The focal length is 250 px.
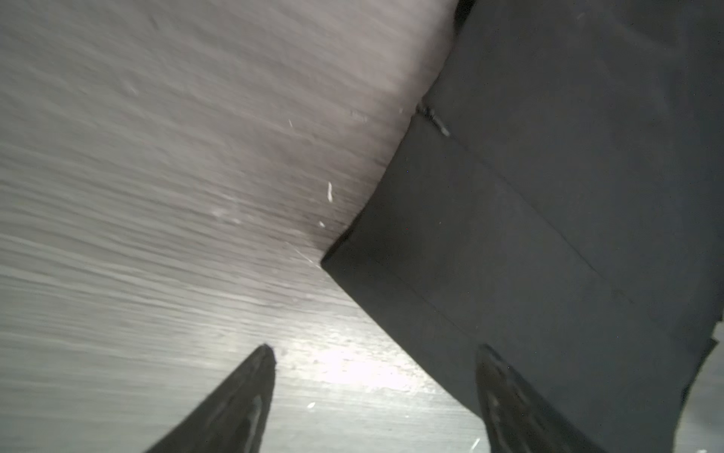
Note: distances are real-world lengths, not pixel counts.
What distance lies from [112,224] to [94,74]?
2.43 inches

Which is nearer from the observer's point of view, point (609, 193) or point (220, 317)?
point (220, 317)

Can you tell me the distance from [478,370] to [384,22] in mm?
168

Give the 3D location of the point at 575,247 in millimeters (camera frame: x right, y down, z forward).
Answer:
(138, 18, 169)

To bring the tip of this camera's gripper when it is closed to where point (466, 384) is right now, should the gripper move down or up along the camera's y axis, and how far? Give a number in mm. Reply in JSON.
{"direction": "down", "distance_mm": 56}

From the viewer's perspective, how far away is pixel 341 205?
145 mm

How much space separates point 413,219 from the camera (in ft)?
0.496

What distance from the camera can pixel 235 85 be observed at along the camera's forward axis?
0.415 feet

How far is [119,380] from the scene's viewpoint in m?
0.120

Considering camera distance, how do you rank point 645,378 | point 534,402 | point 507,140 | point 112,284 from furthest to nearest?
point 645,378 → point 507,140 → point 112,284 → point 534,402

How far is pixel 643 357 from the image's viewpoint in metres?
0.197

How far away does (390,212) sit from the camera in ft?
0.491

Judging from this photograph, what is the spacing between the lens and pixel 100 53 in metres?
0.111

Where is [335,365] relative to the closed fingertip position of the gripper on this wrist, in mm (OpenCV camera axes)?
(-19, 31, 55)

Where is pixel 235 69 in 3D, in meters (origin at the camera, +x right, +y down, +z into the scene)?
(-0.066, -0.069, 0.126)

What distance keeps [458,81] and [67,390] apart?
0.244 meters

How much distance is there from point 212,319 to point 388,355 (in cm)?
10.3

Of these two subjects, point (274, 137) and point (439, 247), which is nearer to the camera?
point (274, 137)

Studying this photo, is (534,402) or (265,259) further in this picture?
(265,259)

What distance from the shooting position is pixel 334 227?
0.476ft

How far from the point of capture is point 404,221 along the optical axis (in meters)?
0.151

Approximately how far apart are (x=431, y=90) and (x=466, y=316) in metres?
0.134

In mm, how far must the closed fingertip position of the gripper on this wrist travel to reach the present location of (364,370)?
72

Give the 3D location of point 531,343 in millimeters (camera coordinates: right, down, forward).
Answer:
(112, 80, 173)

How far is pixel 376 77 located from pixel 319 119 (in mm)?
41

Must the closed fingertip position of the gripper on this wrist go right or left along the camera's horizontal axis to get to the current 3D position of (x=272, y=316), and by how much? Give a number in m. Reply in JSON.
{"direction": "left", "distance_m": 0.052}

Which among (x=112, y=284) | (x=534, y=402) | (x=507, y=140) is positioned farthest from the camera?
(x=507, y=140)
